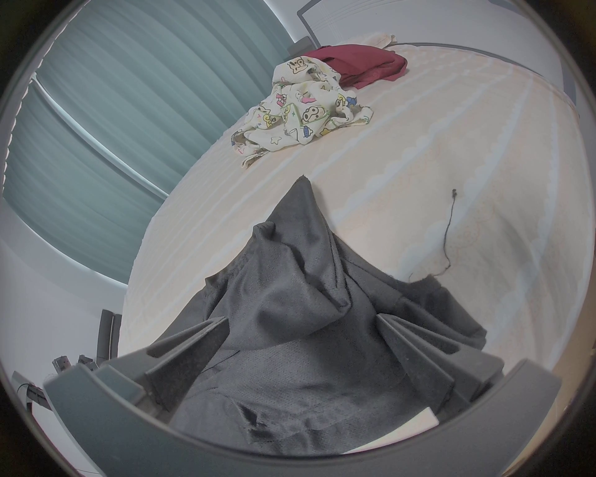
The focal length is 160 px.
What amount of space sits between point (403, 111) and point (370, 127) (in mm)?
66

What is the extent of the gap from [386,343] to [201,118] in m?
1.627

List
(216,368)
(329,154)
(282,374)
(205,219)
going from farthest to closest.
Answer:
(205,219) > (329,154) > (216,368) > (282,374)

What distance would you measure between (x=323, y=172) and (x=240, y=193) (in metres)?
0.169

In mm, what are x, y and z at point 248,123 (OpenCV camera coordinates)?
(-112, -262, 311)

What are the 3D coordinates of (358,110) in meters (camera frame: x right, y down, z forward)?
(0.097, -0.203, 0.205)

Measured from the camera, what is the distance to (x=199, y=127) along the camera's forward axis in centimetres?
104.0

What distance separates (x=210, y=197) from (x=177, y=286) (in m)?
0.225

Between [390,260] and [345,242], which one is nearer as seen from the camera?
[390,260]

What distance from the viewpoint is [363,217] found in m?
0.141

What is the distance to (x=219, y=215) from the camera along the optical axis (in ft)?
0.954

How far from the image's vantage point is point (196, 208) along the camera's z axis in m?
0.398

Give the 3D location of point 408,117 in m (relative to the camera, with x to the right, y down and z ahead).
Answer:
(0.157, -0.172, 0.166)

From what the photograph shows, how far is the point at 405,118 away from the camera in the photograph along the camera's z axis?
0.168 metres

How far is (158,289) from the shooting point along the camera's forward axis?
0.325 metres

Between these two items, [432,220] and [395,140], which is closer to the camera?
[432,220]

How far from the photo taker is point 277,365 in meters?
0.100

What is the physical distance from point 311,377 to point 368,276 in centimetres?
8.0

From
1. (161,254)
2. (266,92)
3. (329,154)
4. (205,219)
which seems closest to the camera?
(329,154)

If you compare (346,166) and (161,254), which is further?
(161,254)

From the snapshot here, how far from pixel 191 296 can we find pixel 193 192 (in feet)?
1.466

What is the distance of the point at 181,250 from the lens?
0.330 meters

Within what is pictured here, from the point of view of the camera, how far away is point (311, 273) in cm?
12.3
